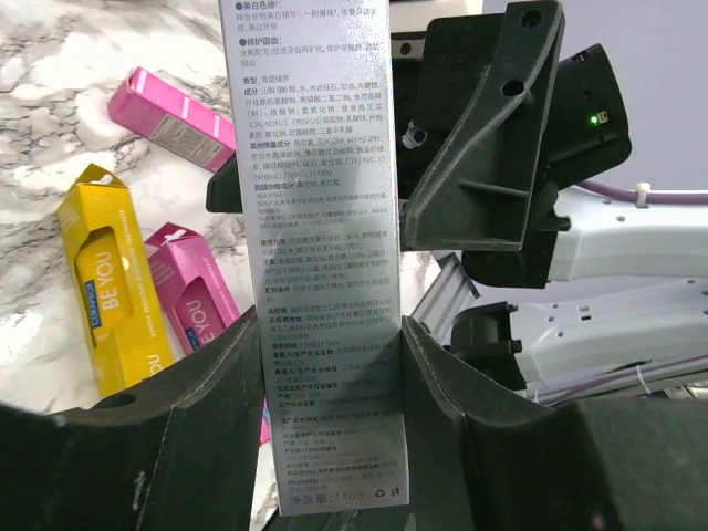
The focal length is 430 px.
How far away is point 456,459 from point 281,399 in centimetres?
7.7

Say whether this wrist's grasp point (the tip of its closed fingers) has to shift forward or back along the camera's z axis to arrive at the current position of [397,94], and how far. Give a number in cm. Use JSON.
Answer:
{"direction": "forward", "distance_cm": 7.9}

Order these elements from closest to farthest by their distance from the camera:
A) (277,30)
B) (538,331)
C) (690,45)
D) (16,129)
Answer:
(277,30), (16,129), (538,331), (690,45)

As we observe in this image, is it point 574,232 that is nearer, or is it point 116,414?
point 116,414

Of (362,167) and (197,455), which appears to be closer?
(197,455)

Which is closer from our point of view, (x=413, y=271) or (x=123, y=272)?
(x=123, y=272)

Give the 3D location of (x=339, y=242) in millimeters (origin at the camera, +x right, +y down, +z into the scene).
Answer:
(-5, -8, 120)

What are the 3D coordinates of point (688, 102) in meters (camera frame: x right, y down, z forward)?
(0.472, -0.239, 0.609)

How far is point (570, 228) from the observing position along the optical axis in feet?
0.968

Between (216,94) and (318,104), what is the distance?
1.327 feet

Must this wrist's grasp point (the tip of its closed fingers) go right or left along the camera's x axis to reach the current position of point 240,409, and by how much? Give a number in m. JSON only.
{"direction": "left", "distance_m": 0.020}

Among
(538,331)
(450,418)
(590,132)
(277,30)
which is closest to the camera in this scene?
(450,418)

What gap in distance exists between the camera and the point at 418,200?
0.441ft

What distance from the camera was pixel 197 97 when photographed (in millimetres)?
439

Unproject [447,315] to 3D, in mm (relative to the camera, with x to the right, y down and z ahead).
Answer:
(139, 69, 667)

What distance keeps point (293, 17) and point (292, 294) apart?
7.2 centimetres

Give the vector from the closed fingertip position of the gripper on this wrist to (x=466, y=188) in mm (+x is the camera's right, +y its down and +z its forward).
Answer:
(46, -48, 6)

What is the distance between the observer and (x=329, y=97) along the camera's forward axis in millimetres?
112

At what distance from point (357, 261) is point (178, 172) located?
317mm

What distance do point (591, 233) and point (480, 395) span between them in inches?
10.31

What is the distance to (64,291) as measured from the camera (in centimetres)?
27.6

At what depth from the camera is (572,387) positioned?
419mm

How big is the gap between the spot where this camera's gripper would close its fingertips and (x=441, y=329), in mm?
507

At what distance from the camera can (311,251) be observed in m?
0.121

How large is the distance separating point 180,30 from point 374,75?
448mm

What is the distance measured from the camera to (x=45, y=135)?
30.6cm

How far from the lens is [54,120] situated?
315mm
